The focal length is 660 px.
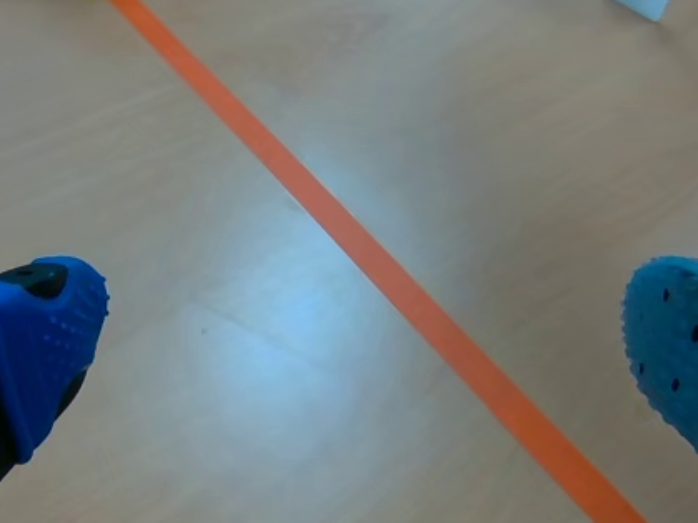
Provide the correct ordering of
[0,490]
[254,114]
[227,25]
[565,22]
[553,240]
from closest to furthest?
[0,490] < [553,240] < [254,114] < [227,25] < [565,22]

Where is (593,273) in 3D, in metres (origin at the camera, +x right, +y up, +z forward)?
(0.137, -0.007, 0.373)

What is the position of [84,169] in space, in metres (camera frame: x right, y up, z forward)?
(-0.158, 0.055, 0.382)

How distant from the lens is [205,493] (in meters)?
0.287

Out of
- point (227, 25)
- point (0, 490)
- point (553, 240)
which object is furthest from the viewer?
point (227, 25)

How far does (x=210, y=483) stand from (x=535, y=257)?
0.214 metres

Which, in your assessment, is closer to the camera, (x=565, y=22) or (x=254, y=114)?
(x=254, y=114)

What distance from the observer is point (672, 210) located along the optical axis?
40.6cm

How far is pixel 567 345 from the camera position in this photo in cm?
34.6

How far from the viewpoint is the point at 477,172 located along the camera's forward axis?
40.8 cm

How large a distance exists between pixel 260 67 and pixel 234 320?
196 mm

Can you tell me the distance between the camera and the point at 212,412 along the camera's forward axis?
0.308m

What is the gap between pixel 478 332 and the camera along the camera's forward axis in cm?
34.5

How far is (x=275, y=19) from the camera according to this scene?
475 millimetres

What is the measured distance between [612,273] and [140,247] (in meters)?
0.263

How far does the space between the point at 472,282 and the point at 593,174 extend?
12.2cm

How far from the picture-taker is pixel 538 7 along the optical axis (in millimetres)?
511

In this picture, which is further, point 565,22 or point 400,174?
point 565,22

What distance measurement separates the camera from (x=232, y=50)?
45.1 cm

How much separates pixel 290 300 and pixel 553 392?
14.0 cm

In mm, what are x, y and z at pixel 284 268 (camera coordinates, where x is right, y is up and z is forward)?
(-36, -4, 356)

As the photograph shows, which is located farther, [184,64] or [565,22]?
[565,22]

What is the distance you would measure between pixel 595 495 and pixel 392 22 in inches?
13.61
